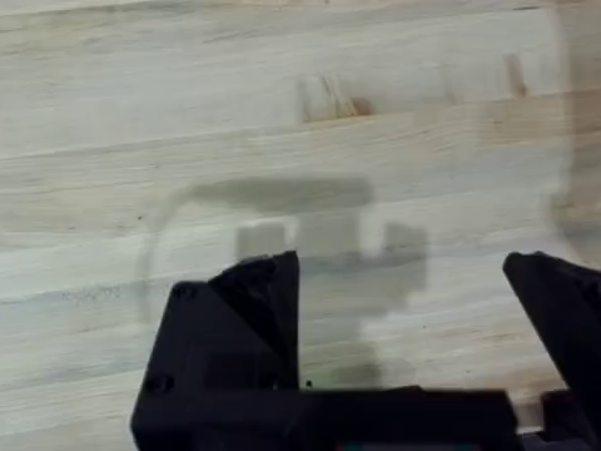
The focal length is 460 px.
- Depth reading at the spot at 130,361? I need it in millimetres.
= 466
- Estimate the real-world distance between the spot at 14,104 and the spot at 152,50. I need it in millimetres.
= 146
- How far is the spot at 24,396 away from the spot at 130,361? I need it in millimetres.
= 112
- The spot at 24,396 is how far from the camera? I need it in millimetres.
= 461
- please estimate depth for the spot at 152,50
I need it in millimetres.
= 460
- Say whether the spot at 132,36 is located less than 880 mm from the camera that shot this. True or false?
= True
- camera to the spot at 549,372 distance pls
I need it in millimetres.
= 491
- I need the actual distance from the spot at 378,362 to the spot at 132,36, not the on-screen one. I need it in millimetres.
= 418
